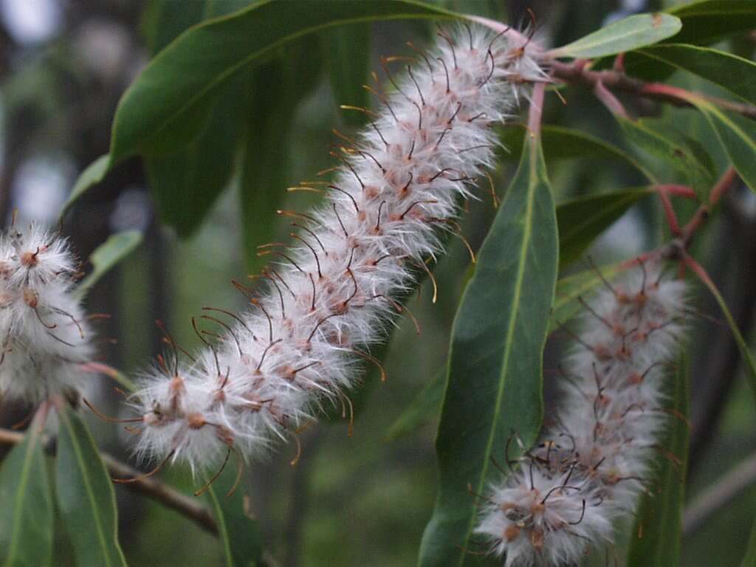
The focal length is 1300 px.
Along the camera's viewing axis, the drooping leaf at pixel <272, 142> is 40.6 cm out.
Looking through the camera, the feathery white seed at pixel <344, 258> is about 27.6 cm away.
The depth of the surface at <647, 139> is 31.2 cm.
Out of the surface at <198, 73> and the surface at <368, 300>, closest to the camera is the surface at <368, 300>.
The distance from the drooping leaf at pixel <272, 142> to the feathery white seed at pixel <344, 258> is 13.9 cm.
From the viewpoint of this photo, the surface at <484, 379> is 28.8 cm away.
